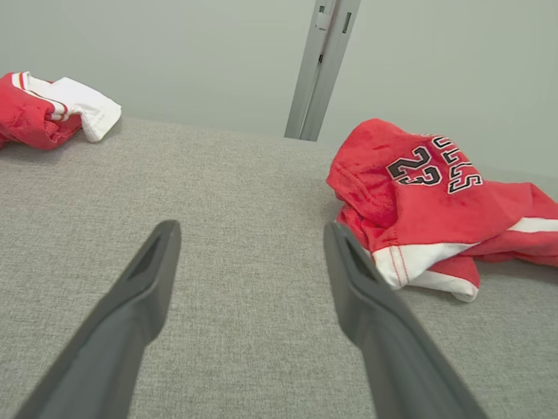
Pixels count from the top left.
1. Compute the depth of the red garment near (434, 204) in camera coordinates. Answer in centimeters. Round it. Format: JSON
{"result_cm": 26}
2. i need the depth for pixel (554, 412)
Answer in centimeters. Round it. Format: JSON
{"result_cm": 22}
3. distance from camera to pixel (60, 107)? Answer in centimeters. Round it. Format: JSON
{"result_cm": 31}
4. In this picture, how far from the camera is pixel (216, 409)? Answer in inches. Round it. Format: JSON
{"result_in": 7}
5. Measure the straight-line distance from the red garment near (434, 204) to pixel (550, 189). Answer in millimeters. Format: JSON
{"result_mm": 366}
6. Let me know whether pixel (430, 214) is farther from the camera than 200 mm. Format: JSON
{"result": true}
